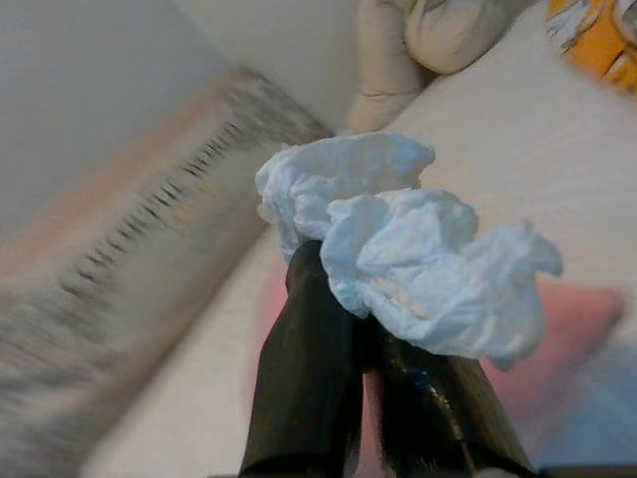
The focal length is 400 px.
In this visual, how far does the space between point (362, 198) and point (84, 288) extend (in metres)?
1.020

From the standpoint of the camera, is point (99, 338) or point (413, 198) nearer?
point (413, 198)

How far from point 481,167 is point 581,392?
1.187 ft

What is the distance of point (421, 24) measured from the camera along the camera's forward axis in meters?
0.911

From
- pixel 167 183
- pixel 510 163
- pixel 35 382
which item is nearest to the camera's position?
pixel 510 163

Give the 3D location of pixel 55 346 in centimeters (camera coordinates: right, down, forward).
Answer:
(-57.2, 24.0, 86.8)

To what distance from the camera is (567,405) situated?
24.8 centimetres

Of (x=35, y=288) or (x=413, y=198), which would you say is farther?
(x=35, y=288)

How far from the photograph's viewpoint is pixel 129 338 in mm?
921

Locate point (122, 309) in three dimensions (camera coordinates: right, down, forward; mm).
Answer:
(-458, 173, 937)

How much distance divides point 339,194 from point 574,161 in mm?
428

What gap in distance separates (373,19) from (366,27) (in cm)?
2.4

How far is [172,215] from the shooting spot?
1074 millimetres

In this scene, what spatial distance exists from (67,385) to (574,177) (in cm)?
98.4

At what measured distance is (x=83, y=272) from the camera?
0.935m

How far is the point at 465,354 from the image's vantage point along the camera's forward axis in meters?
0.064

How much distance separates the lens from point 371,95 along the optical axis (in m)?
1.034

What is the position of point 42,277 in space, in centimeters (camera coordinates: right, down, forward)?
(-62.2, 9.5, 90.0)

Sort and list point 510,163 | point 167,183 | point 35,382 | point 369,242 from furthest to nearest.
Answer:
point 167,183
point 35,382
point 510,163
point 369,242

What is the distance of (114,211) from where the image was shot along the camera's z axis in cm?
101.0

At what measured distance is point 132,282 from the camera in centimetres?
96.8

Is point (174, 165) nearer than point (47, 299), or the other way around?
point (47, 299)

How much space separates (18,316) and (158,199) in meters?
0.405
